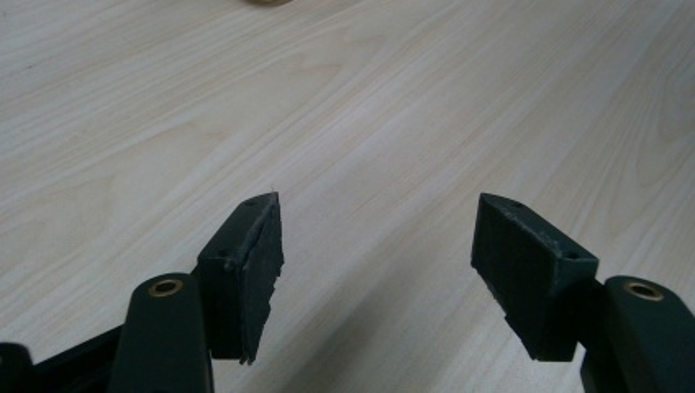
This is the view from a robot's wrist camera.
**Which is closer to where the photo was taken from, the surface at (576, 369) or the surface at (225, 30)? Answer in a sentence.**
The nearer one is the surface at (576, 369).

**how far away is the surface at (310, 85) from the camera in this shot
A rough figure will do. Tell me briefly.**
Roughly 8in from the viewpoint.

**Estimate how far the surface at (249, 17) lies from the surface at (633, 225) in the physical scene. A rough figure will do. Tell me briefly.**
Best guess: 10in.

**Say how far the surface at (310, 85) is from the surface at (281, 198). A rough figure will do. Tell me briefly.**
Looks like 3in.

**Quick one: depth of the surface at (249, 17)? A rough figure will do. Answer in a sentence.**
It's 9in away.

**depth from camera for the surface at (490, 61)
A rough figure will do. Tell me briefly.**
9in or so.

